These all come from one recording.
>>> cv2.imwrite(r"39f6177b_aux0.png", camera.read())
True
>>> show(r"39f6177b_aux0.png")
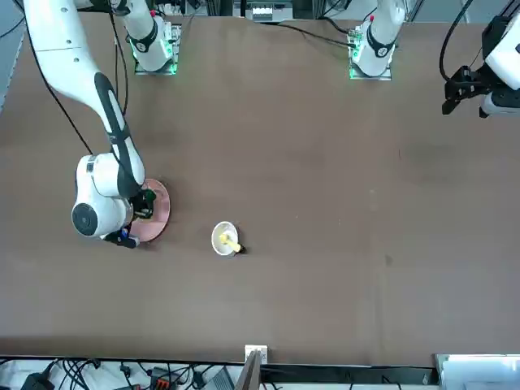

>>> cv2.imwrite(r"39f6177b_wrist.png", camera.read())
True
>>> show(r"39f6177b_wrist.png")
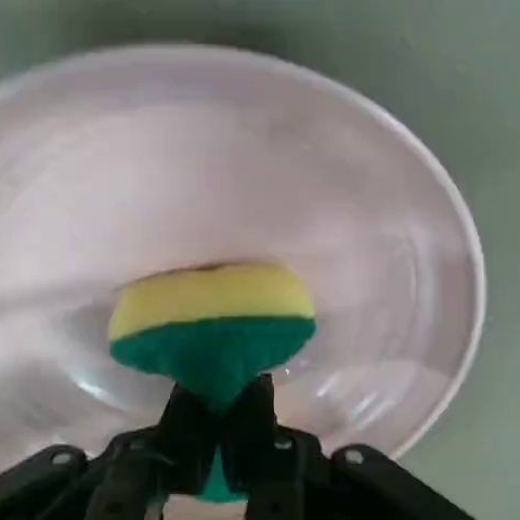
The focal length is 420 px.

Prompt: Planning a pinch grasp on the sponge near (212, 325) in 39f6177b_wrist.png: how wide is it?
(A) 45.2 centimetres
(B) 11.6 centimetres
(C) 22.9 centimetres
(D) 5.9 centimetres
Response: (D)

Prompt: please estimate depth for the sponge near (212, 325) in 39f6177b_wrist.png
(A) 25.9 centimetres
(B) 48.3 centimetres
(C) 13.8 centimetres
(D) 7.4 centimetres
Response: (C)

